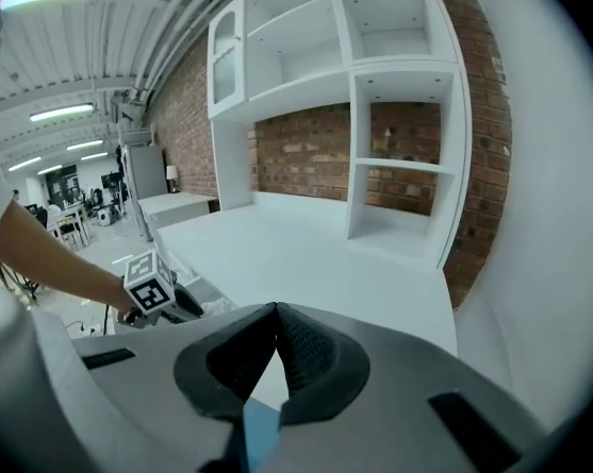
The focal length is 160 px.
Of the two, point column 336, row 152 and the brick wall at column 394, row 118, the farther is point column 336, row 152.
Point column 188, row 307 lies at roughly 324 mm from the camera.
Point column 263, row 233 and point column 339, row 256 sit about 284 mm from each other.
The camera is separated from point column 263, row 233 by 575 mm.
The distance from the camera to point column 230, row 229 is 610 mm.
Measured from the camera, point column 339, row 256 is 431 mm away.
The camera sees point column 209, row 175 at a depth of 1315 mm.
Point column 299, row 176 has a depth from the camera of 847 mm.
